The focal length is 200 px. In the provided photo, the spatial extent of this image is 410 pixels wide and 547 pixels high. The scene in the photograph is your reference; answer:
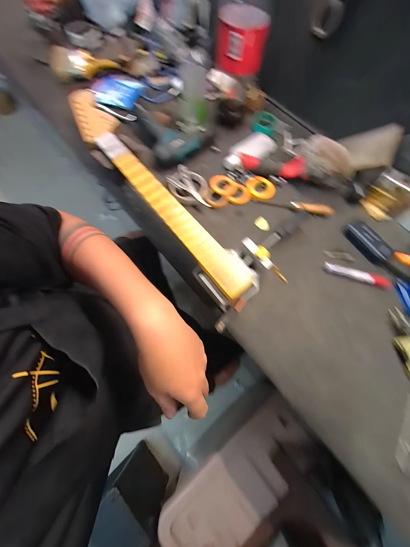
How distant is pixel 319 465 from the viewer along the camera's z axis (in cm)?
57.1

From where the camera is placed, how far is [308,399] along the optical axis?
1.132 ft

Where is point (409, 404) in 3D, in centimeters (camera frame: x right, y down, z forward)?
(36.7, 23.4, 35.1)

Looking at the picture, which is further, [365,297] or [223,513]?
[223,513]

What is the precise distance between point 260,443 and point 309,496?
159 mm

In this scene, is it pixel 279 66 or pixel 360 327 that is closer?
pixel 360 327

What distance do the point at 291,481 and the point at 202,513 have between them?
0.925 feet

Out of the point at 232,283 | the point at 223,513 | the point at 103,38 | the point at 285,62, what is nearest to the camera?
the point at 232,283

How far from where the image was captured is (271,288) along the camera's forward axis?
416 millimetres

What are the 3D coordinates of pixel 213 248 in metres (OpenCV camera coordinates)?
(0.016, -0.049, 0.379)

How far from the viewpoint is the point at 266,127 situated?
1.839 feet

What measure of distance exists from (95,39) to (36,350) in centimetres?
101.5

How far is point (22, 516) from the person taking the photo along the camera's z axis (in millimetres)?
161

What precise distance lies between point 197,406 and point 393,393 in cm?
37.0

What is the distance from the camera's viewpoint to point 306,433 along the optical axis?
0.616 metres

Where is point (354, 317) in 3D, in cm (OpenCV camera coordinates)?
(31.1, 9.2, 40.8)

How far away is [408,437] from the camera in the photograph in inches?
13.15

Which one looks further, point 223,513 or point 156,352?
point 223,513

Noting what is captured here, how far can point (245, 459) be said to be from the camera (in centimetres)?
62.6

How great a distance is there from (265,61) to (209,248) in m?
0.527

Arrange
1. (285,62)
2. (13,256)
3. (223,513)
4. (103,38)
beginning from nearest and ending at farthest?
(13,256) → (285,62) → (223,513) → (103,38)

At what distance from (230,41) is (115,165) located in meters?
0.344

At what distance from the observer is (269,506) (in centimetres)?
58.5
